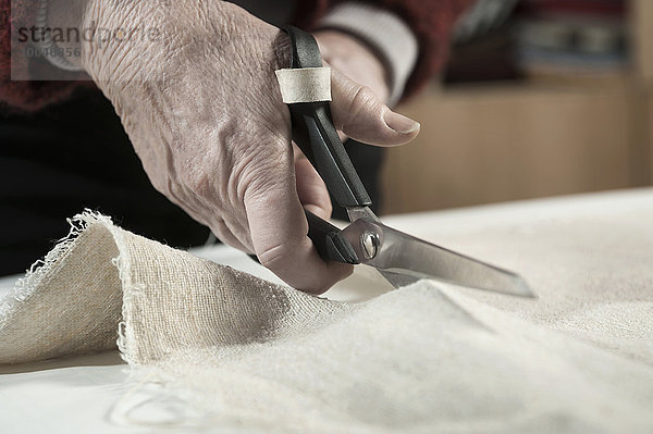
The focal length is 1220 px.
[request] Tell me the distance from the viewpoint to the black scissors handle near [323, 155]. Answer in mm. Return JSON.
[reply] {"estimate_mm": 711}
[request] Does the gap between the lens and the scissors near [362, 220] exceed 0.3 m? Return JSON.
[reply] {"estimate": true}
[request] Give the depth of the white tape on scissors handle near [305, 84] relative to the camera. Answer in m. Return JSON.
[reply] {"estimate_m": 0.706}
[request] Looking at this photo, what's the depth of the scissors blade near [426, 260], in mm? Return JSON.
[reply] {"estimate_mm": 645}
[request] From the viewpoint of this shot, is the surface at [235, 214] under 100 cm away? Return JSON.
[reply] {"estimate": true}
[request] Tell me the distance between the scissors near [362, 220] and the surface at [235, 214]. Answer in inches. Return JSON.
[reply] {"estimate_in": 4.2}
